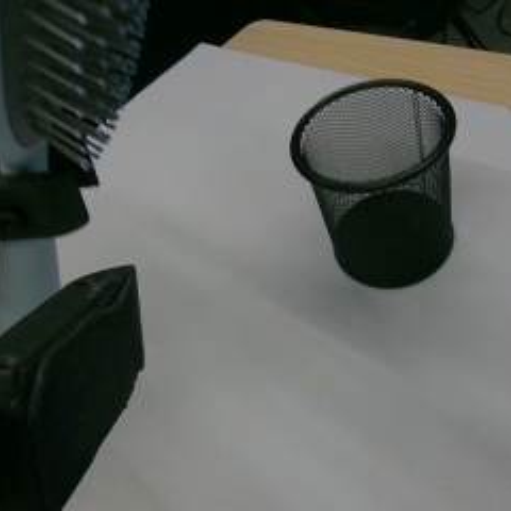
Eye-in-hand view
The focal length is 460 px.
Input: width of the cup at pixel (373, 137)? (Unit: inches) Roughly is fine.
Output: 3 in.
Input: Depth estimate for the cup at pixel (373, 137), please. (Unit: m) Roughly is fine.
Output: 0.31 m.
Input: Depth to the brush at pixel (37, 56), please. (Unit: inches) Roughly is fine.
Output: 5 in.
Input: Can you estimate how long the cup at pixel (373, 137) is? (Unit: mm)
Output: 126 mm.
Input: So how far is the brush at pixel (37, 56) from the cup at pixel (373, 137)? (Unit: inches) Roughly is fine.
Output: 9 in.
